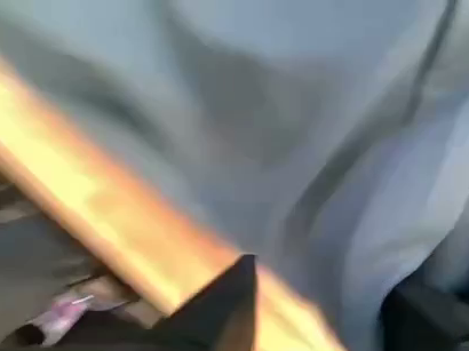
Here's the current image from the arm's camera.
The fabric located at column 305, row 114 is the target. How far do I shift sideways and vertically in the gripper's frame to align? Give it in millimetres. 3 mm right; 34 mm up
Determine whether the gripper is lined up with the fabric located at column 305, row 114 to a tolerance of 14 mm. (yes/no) no
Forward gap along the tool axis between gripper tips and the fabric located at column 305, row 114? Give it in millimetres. 90 mm
